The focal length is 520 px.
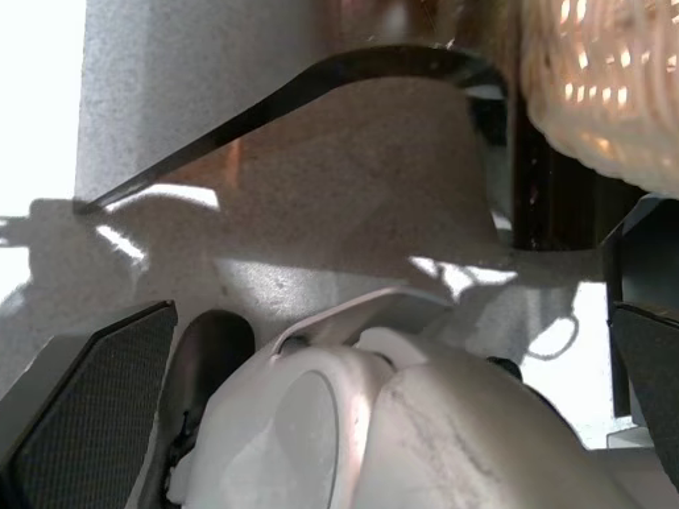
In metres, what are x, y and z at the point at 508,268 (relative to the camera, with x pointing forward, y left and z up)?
(0.604, -0.198, -0.016)

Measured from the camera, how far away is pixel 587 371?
62.1 centimetres

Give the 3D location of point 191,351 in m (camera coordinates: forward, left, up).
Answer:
(0.423, 0.122, -0.080)

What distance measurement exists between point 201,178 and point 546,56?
1.229 ft

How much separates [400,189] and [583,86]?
16.60 inches

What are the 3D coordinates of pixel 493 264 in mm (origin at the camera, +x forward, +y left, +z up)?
(596, -178, -12)

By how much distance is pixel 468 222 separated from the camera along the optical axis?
58.6 centimetres

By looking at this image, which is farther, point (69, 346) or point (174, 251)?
point (174, 251)

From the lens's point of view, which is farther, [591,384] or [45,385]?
[591,384]

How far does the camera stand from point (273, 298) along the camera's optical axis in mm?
487

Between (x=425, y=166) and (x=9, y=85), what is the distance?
1.281ft

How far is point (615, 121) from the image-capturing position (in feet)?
0.419

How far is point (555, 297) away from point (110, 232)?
505 mm

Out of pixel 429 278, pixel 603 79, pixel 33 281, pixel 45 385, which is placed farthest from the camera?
pixel 429 278

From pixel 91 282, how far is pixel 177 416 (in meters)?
0.131

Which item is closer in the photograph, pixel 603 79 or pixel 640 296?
pixel 603 79

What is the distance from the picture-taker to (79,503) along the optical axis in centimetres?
7.2

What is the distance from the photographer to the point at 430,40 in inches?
4.51

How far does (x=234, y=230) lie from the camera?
48.0 centimetres

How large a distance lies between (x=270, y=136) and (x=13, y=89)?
0.706 ft

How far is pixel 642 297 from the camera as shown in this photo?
24.25 inches

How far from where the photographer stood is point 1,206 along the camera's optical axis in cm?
38.4

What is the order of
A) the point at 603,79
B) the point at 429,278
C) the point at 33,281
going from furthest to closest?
the point at 429,278 > the point at 33,281 > the point at 603,79
